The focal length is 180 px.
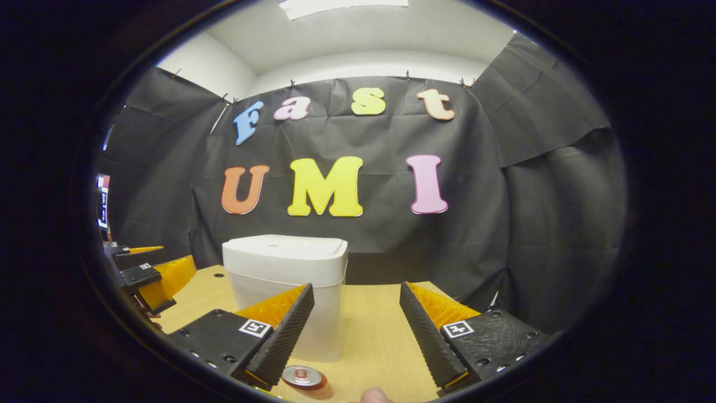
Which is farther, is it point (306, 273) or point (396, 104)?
point (396, 104)

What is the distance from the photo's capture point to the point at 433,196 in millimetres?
713

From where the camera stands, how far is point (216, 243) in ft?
2.541

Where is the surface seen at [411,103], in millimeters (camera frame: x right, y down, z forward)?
(273, -636, 784)

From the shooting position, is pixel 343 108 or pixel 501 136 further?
pixel 343 108

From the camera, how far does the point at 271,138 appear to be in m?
0.838

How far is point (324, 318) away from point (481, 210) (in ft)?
2.569

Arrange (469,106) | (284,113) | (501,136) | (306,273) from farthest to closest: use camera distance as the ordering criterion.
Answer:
1. (284,113)
2. (469,106)
3. (501,136)
4. (306,273)

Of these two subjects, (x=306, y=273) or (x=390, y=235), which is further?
(x=390, y=235)

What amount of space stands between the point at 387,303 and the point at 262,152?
1003 mm

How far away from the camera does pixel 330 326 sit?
210 mm

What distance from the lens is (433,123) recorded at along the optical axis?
0.750 m

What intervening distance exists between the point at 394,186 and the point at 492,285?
78.6 centimetres

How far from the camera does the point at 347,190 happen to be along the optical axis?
30.28 inches

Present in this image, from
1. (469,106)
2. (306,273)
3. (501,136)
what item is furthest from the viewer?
(469,106)

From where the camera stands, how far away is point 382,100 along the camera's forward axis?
2.669 ft

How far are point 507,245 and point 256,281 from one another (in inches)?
38.77

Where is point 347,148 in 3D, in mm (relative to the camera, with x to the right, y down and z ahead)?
(-64, -318, 797)

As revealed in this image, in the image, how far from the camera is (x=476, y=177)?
0.692 metres

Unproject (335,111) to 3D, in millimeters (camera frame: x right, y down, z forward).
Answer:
(-140, -594, 830)

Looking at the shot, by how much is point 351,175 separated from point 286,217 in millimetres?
376

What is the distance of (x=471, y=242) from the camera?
683mm

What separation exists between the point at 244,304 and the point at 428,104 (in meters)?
1.115
